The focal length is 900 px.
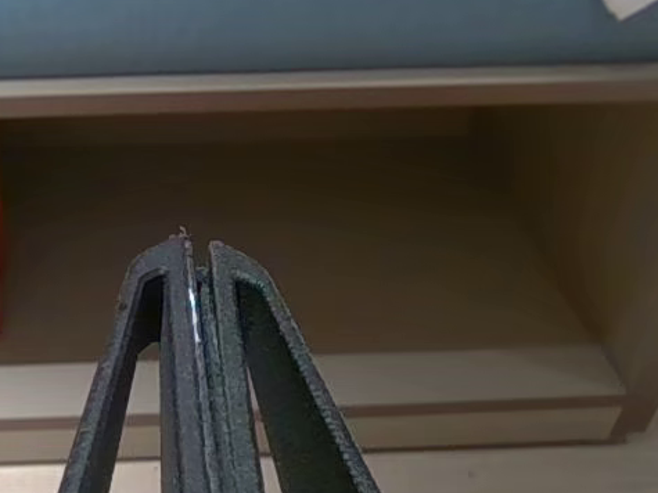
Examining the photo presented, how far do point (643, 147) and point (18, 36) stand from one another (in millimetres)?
619

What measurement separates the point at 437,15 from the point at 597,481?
1.747 feet

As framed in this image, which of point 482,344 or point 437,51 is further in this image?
point 482,344

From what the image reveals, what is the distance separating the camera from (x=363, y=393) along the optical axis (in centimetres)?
93.5

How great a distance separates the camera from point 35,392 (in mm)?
864

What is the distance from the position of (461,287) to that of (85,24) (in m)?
0.585

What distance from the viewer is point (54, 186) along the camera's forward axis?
1130mm

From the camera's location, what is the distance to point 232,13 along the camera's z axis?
66.8 centimetres

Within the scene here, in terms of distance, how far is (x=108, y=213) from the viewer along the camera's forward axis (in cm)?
110.1

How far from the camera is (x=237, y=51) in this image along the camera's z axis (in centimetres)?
68.7

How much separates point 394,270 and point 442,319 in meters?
0.088

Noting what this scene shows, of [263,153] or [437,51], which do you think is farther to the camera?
[263,153]

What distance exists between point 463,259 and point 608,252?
165 mm

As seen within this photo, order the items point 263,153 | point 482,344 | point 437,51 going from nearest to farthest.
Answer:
point 437,51
point 482,344
point 263,153

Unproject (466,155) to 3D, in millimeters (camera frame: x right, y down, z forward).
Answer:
(175, -121, 1296)

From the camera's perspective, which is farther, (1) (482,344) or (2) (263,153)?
(2) (263,153)

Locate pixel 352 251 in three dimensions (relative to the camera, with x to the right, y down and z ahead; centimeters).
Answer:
(2.4, 0.6, 110.9)

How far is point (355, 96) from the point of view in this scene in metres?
0.708

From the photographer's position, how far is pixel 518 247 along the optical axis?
3.803ft

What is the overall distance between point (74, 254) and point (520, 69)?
0.539m

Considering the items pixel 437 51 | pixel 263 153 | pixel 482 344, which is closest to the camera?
pixel 437 51

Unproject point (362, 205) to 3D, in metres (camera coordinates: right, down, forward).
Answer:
(0.037, -0.052, 1.185)

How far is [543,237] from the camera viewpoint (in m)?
1.146
